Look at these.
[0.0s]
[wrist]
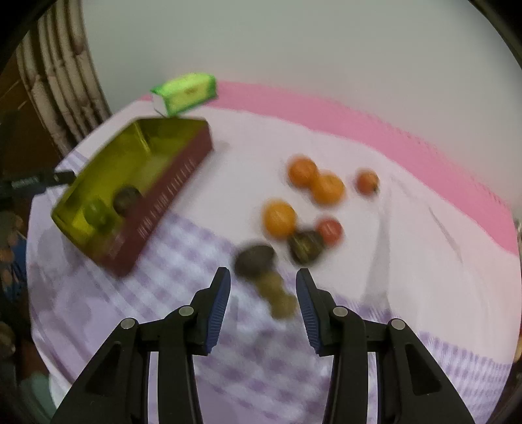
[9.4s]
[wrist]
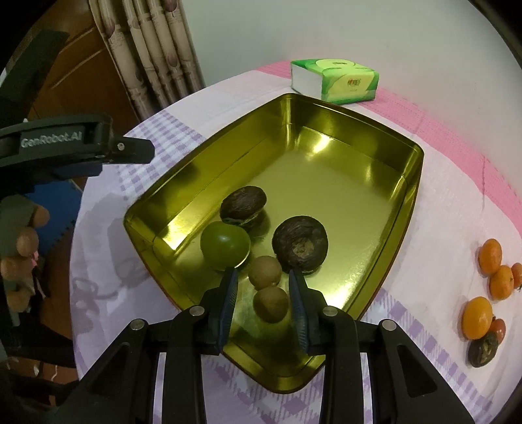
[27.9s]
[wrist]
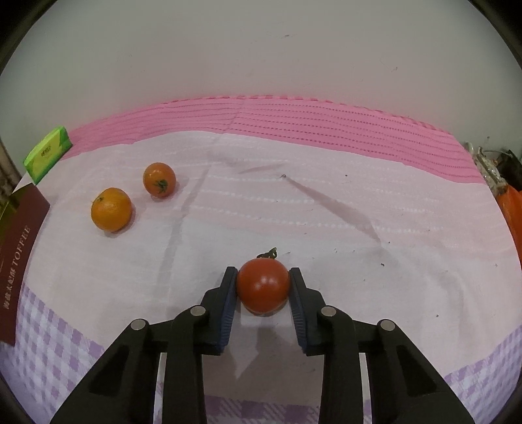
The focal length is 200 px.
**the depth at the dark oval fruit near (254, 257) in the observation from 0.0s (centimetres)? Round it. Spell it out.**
seventeen centimetres

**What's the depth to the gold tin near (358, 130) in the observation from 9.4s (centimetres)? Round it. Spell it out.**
nineteen centimetres

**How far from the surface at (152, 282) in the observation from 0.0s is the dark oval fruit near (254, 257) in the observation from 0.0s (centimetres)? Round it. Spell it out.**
eleven centimetres

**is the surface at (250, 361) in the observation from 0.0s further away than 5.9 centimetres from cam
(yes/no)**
yes

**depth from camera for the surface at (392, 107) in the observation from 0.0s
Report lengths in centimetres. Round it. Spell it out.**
thirty-one centimetres

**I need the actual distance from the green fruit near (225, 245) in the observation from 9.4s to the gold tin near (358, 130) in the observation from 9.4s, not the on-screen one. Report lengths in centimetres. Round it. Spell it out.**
eighteen centimetres

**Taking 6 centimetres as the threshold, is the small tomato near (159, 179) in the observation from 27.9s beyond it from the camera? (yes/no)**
yes

